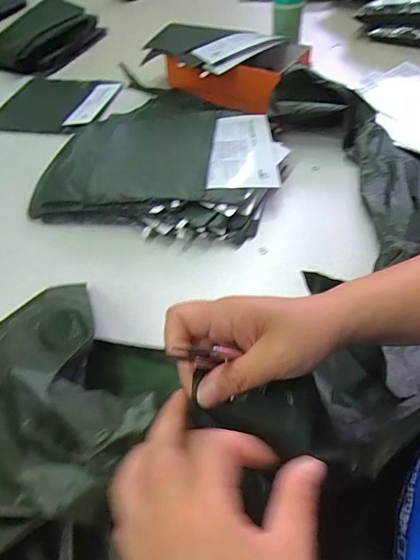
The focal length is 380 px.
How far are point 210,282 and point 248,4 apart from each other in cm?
133.0

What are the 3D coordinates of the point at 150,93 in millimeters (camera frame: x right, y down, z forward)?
(-146, -455, 929)

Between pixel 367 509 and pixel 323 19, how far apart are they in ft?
5.22

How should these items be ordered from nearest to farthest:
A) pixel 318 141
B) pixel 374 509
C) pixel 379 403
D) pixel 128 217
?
pixel 374 509, pixel 379 403, pixel 128 217, pixel 318 141

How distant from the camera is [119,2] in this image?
1.38 meters

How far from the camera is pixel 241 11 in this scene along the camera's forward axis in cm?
148.7

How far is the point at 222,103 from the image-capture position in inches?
33.87

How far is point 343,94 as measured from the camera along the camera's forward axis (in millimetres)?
792

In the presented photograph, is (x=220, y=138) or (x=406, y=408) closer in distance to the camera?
(x=406, y=408)

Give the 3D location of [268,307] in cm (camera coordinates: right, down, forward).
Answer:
(3.7, 1.8, 24.5)

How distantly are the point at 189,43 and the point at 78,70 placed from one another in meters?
0.36

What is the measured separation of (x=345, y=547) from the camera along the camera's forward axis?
1.016ft

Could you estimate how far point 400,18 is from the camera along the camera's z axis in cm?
114.7

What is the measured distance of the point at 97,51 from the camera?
1.08 metres

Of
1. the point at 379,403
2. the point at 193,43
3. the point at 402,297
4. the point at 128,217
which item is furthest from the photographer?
the point at 193,43

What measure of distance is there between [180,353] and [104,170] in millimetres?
562

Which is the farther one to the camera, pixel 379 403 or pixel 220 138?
pixel 220 138

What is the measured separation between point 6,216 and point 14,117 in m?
0.37

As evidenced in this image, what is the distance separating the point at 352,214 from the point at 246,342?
50.8cm

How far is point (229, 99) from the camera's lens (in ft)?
2.73

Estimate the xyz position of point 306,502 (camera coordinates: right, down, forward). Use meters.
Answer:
(0.048, 0.111, 0.189)

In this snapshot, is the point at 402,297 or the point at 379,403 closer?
the point at 402,297

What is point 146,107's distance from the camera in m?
0.89
